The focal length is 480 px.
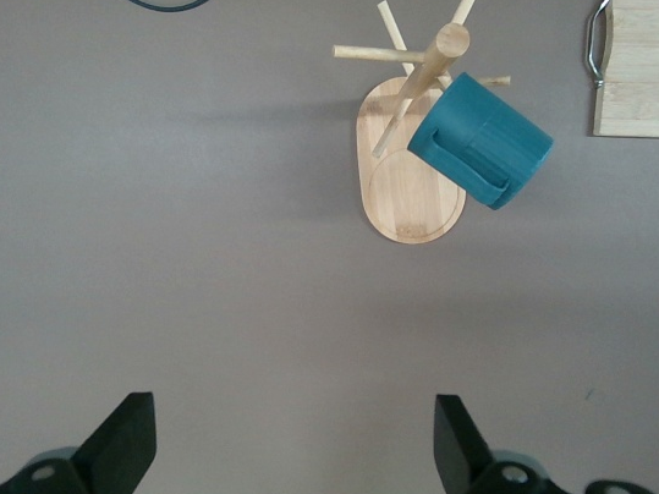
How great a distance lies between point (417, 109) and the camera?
24.25 inches

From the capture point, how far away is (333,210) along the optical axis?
0.645 m

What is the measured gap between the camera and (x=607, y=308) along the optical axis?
0.655 meters

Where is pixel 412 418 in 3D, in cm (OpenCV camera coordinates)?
(11.9, 24.7, 68.1)

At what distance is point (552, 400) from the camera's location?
674 mm

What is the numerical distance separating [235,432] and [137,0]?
610mm

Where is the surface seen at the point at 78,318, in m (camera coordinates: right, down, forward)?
(-0.358, 0.102, 0.670)

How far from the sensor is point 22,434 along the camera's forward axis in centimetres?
69.5

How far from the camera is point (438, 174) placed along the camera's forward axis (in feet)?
2.060

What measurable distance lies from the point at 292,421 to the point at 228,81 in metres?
0.483

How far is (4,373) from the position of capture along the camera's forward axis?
68.3cm

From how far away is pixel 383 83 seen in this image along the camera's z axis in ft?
2.013

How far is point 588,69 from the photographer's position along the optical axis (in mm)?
614

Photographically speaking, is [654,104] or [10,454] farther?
[10,454]

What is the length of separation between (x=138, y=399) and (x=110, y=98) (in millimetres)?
595

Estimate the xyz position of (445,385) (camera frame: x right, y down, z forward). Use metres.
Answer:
(0.165, 0.197, 0.674)

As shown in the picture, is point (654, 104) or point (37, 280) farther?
point (37, 280)

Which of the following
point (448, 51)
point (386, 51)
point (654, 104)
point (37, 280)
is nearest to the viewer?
point (448, 51)

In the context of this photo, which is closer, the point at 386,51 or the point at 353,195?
the point at 386,51

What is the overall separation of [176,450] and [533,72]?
2.381 feet

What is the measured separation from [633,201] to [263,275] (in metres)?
0.511

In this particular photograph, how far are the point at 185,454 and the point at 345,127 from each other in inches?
20.62

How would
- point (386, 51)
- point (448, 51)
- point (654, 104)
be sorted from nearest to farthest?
point (448, 51), point (386, 51), point (654, 104)
